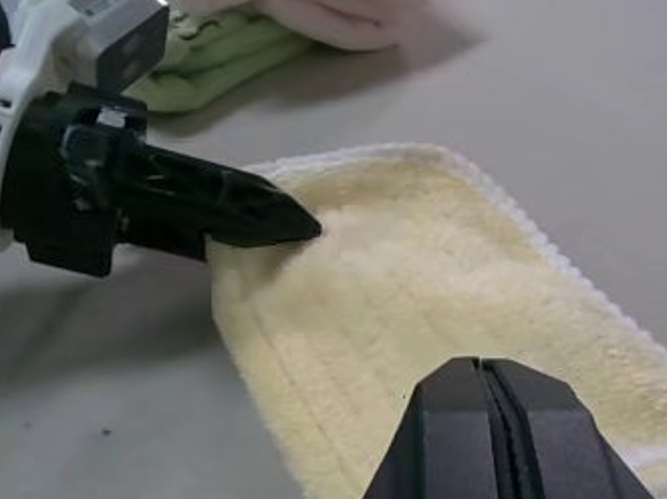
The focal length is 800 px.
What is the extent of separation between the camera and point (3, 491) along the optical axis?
0.236 m

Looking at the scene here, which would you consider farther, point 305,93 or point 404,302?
point 305,93

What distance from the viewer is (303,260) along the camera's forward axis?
0.917 feet

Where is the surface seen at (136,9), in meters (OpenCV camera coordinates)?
(-0.073, -0.090, 0.309)

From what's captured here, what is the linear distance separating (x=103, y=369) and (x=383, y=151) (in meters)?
0.135

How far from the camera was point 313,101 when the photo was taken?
0.412 metres

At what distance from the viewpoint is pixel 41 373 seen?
0.915ft

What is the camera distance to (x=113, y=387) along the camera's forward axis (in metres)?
0.268

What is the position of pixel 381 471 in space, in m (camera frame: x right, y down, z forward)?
(0.005, 0.021, 0.073)

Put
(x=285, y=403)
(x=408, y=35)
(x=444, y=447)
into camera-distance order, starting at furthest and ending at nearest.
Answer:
(x=408, y=35), (x=285, y=403), (x=444, y=447)

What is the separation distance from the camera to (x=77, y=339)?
0.291 m

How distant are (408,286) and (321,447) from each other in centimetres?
6.5

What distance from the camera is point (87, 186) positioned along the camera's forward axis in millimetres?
261

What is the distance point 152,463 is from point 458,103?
0.767ft

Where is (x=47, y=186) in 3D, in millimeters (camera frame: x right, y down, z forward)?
(-91, -20, 264)

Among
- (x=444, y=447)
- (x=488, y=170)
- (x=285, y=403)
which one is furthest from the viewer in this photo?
(x=488, y=170)

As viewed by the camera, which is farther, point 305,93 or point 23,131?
point 305,93

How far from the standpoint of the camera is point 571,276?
25.9cm

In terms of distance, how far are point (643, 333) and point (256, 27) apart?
0.275m

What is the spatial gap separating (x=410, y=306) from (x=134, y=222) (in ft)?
0.328

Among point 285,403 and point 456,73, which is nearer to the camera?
point 285,403

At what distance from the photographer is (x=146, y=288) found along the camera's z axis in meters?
0.310

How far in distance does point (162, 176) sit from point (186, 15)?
167 mm
